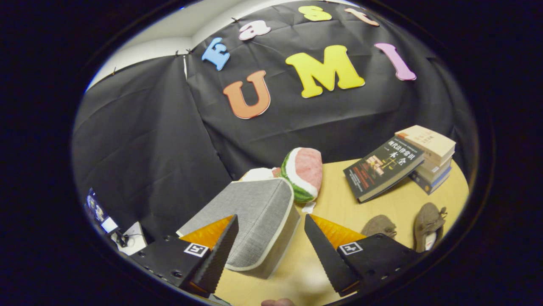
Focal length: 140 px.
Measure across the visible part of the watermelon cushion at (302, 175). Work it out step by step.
Real span ≈ 14.5 cm
Edge pixels: (280, 174), (321, 176)
Span in pixels = sqrt((321 - 280)^2 + (176 - 174)^2) = 41 px
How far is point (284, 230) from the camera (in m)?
0.29
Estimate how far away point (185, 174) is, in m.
0.80
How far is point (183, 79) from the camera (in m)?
0.78
